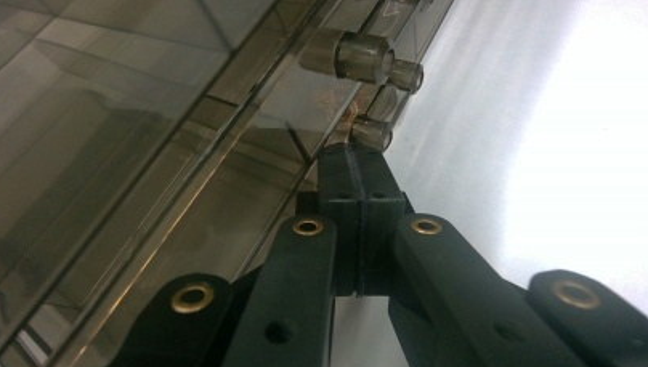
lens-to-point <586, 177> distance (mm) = 108
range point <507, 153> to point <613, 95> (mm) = 41
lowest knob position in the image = <372, 133>
